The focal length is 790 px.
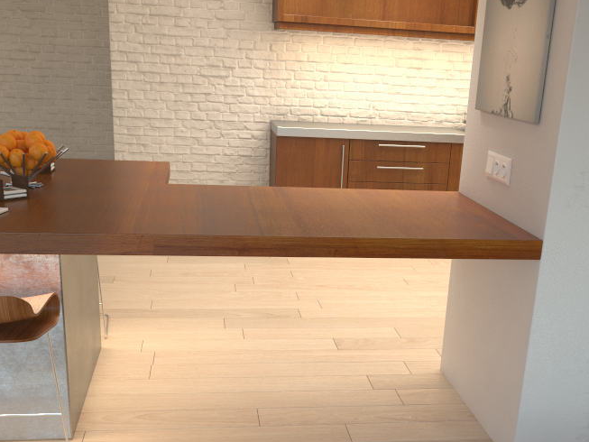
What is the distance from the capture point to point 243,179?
716 centimetres

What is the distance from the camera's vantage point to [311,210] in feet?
10.4

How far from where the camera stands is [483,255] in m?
2.79

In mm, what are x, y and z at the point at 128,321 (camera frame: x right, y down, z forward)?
(-944, 577, 4511)

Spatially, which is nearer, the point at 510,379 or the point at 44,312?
the point at 44,312

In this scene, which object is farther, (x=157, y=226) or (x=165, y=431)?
(x=165, y=431)

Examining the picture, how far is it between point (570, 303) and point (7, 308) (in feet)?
6.40

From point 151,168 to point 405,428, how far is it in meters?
1.81

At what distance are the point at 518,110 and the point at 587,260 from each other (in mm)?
631

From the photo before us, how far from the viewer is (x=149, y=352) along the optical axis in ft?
13.3

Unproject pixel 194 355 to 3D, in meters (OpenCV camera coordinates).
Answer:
(-0.52, 0.69, 4.03)

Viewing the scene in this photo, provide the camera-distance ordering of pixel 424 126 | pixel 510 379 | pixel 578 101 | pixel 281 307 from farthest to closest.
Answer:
pixel 424 126 > pixel 281 307 > pixel 510 379 > pixel 578 101

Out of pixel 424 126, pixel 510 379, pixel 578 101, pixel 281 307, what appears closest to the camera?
pixel 578 101

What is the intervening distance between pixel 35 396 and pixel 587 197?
2207mm

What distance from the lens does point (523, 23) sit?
3.02 metres

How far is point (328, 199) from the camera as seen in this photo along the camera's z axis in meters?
3.40

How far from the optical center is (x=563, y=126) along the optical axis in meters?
2.72

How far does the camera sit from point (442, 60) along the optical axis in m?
7.14

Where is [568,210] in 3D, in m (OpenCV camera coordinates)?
(0.98, -0.04, 2.79)

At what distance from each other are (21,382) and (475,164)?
212cm

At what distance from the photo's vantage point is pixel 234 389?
364cm

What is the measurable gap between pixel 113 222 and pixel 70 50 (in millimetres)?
5942

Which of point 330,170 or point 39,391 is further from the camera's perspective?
point 330,170
